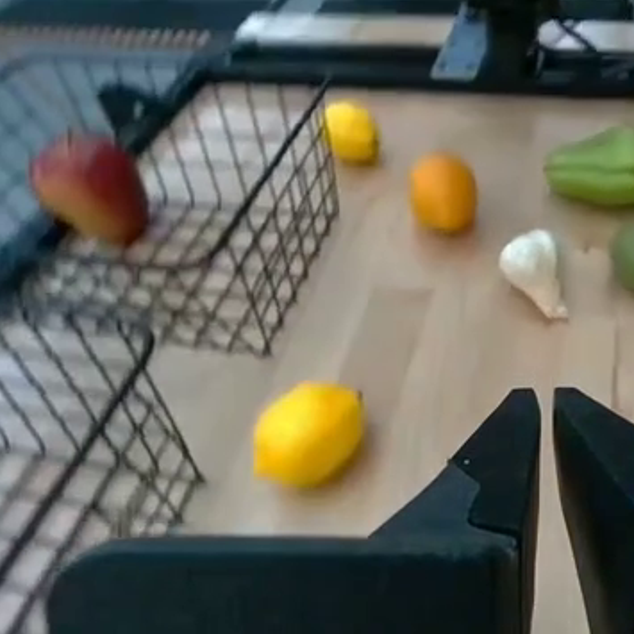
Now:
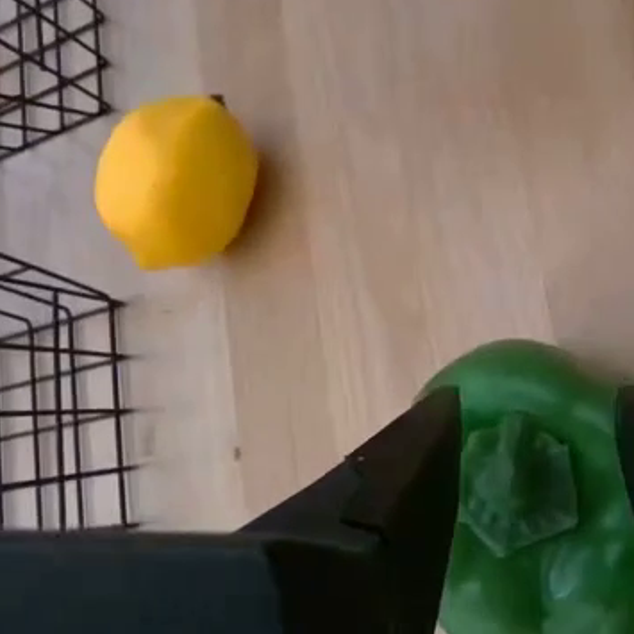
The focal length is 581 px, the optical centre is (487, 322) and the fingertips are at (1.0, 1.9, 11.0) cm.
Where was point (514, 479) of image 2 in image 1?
out of view
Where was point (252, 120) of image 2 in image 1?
[368, 404]
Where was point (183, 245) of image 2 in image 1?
[296, 473]
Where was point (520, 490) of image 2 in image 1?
out of view
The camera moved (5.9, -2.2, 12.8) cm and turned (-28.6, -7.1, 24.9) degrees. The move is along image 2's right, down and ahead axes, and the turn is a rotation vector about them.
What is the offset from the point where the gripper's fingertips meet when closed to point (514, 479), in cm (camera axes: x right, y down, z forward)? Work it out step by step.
Same point in image 1: out of view, so can't triangulate
Estimated depth ≈ 11.8 cm
Right of the camera = (x - centre x) * depth / focal length = (514 - 487) * 11.8 / 581 = 0.5 cm
Down from the camera = (y - centre y) * depth / focal length = (479 - 322) * 11.8 / 581 = 3.2 cm
From the fingertips = (right, down, depth) - fingertips = (0.5, 3.2, 11.8) - (1.0, 1.9, 11.0) = (-0.5, 1.3, 0.8) cm
Between the fingers? maybe
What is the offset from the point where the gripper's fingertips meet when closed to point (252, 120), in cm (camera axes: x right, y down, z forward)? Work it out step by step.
Same point in image 1: (368, 404)
Lens distortion: small
Corrected for the turn = (368, 404) rotated by (28.6, 7.1, -24.9) degrees = (420, 144)
Parallax in x = 420 - 252 = 168 px
Pixels from centre = 420 - 487 = -67 px
Depth = (focal length * move right - pixels from centre * move ahead) / parallax = (581 * 5.9 - (-67) * 12.8) / 168 = (3427.9 - (-857.6)) / 168 = 4285.5 / 168 = 25.5 cm
Right of the camera = (x - centre x) * depth / focal length = (252 - 487) * 25.5 / 581 = -10.3 cm
Down from the camera = (y - centre y) * depth / focal length = (120 - 322) * 25.5 / 581 = -8.9 cm
From the fingertips = (right, down, depth) - fingertips = (-10.3, -8.9, 25.5) - (1.0, 1.9, 11.0) = (-11.3, -10.8, 14.5) cm
Between the fingers? no
